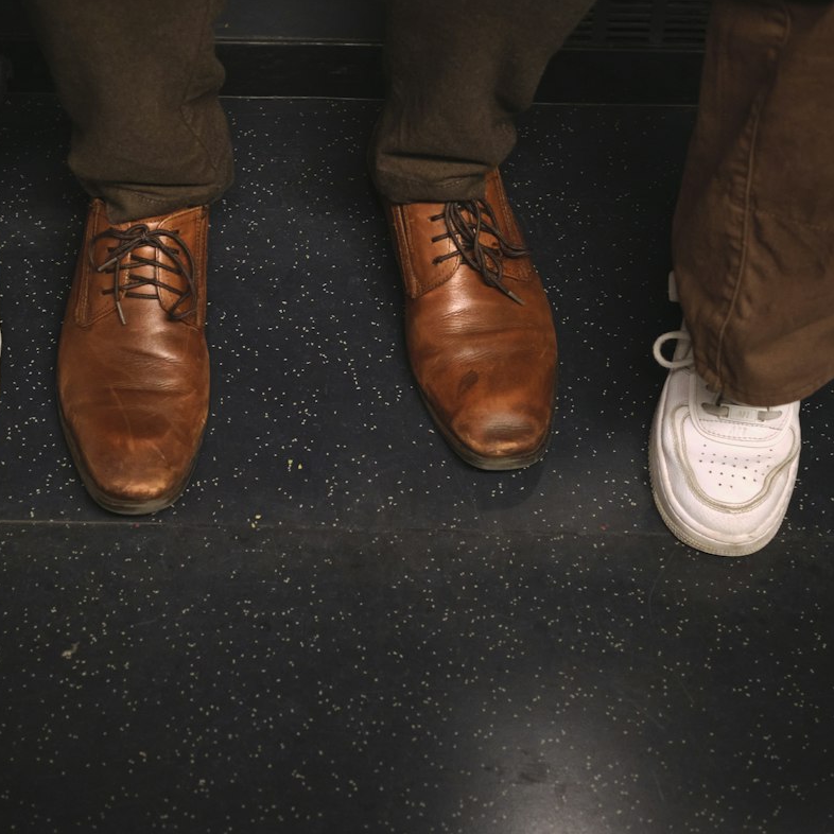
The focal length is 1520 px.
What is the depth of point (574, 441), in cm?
106.8
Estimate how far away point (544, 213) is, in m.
1.189
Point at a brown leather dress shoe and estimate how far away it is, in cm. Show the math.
Pixel: (137, 358)
Endpoints: (128, 513), (143, 220)
Apparent size = √((143 - 128)² + (513 - 220)²) = 293 px
True size ≈ 20.2 cm
Depth = focal length · true size / apparent size = 1520 · 20.2 / 293 = 104.8 cm
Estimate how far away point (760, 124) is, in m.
0.900
